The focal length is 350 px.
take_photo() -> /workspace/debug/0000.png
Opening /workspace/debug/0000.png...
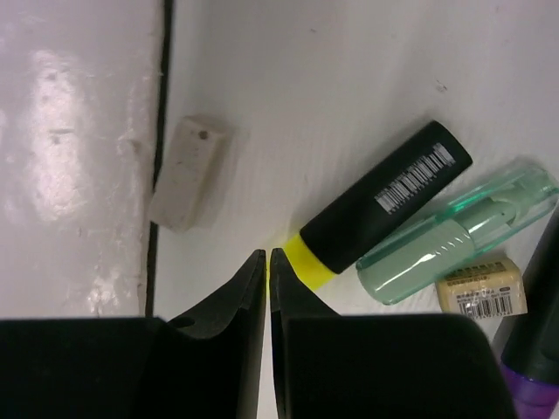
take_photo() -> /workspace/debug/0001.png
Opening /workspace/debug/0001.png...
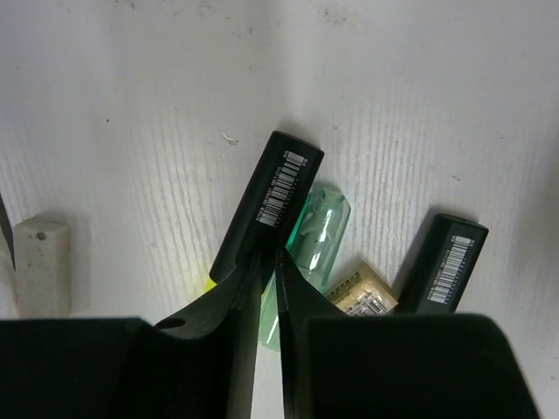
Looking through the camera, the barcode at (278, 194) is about 5.6 inches away.
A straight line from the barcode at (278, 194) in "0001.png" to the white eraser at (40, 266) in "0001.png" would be 4.8 inches long.
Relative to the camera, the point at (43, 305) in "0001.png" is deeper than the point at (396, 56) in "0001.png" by 1.4 inches.
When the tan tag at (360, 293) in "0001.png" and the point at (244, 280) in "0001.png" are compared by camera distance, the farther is the tan tag at (360, 293) in "0001.png".
